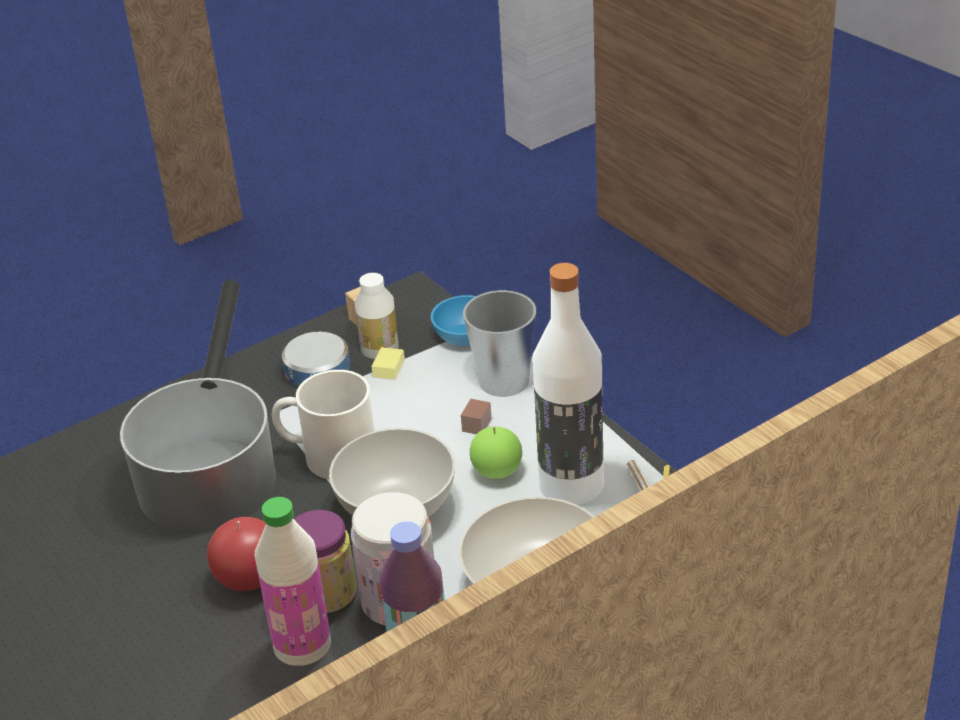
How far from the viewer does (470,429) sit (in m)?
1.971

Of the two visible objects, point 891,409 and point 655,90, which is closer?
point 891,409

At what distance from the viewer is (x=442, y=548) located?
1.819m

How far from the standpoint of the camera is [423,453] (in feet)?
6.227

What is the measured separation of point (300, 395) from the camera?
75.09 inches

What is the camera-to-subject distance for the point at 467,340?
6.842 ft

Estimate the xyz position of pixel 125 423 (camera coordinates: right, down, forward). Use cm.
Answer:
(-41.3, 7.4, 188.3)

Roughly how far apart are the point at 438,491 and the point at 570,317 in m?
0.284

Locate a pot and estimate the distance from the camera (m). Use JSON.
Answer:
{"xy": [201, 440], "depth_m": 1.990}

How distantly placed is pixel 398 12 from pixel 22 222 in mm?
1422

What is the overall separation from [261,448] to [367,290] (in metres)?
0.293

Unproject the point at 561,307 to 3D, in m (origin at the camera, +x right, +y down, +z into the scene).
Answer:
(0.087, -0.056, 1.720)

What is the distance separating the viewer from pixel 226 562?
1.741 meters

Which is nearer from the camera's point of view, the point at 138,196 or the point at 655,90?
the point at 655,90

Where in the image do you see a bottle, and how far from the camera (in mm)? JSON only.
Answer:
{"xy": [568, 398], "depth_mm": 1766}

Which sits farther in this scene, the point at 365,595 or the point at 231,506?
the point at 231,506

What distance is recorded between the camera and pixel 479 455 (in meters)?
1.876

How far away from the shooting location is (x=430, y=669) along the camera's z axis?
1.158 m

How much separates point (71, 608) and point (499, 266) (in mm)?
2135
